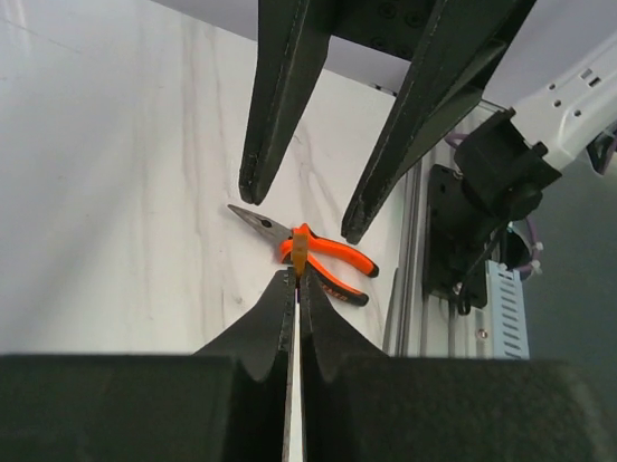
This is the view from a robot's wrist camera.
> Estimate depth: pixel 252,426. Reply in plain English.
Pixel 252,426 is at a depth of 5cm.
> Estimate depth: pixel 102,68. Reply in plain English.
Pixel 102,68 is at a depth of 51cm.
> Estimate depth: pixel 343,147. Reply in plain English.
Pixel 343,147 is at a depth of 55cm.
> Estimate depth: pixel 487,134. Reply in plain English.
Pixel 487,134 is at a depth of 42cm.
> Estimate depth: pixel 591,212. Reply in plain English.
Pixel 591,212 is at a depth of 62cm.
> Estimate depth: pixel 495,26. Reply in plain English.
Pixel 495,26 is at a depth of 10cm.
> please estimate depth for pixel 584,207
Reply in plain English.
From the viewpoint of this photo, pixel 584,207 is 62cm away.
